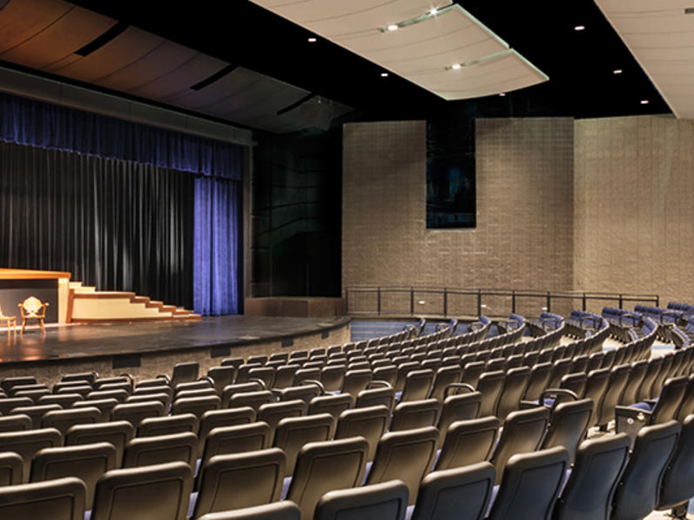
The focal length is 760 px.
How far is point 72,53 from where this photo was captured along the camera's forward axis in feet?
40.8

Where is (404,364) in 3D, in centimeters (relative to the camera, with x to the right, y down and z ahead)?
(50, 94, 697)

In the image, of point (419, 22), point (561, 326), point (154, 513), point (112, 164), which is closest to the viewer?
point (154, 513)

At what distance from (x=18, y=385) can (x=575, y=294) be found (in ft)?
52.2

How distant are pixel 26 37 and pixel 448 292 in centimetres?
1207

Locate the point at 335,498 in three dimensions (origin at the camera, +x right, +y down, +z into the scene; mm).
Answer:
(-38, 663, 2127)

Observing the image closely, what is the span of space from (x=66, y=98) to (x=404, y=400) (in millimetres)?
10749

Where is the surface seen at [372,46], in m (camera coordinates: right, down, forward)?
(0.36, -3.32, 11.96)

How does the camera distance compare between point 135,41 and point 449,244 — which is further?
point 449,244

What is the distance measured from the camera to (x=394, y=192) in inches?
797

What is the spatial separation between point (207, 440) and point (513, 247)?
17.1m

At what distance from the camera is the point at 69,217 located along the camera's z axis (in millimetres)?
17098

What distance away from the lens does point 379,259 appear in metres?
20.3

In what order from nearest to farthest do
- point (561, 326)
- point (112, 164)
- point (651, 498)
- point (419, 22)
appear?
point (651, 498) < point (419, 22) < point (561, 326) < point (112, 164)

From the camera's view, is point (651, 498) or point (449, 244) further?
point (449, 244)

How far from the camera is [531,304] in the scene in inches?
780

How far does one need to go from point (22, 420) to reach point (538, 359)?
5309 millimetres

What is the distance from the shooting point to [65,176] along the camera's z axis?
17.1 metres

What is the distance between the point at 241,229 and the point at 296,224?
5.30ft

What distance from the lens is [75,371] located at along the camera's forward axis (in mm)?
9130

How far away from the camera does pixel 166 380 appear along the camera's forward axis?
6518 millimetres

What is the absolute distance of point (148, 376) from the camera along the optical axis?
9.98 m
